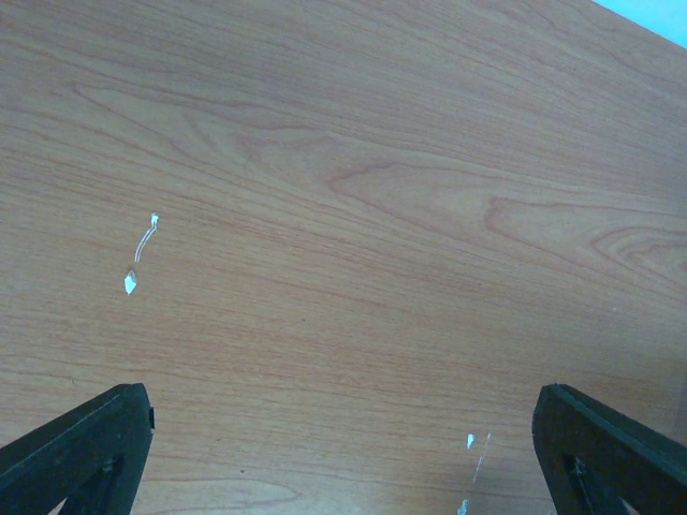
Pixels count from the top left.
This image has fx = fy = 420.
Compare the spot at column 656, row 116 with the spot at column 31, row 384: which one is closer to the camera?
Looks like the spot at column 31, row 384.
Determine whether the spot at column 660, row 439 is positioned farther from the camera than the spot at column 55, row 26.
No
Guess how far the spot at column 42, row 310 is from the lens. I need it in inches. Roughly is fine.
Maybe 7 inches.
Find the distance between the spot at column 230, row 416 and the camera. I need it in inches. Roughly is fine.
I'd estimate 8 inches.
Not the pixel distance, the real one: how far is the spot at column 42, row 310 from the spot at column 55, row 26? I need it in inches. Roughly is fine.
Roughly 5 inches in a straight line.
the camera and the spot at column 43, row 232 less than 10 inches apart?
Yes
